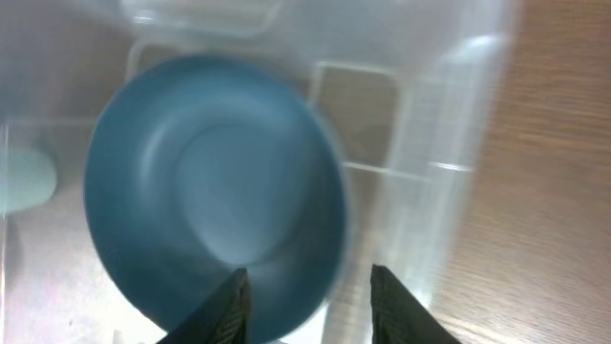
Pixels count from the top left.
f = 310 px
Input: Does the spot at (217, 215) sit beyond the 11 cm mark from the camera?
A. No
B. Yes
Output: B.
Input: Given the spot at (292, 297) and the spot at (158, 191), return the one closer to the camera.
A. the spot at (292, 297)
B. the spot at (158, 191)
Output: A.
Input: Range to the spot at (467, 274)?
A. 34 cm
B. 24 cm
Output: B.
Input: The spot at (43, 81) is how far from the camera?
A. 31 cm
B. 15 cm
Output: A.
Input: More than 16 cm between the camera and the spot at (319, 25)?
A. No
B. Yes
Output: B.
